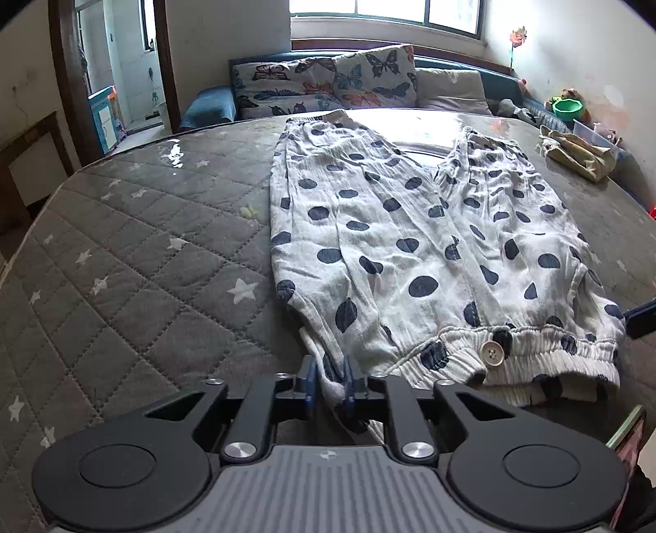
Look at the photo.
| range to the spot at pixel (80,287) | 23.2 cm |
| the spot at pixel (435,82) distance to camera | 160.9 cm |
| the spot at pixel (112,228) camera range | 29.4 cm |
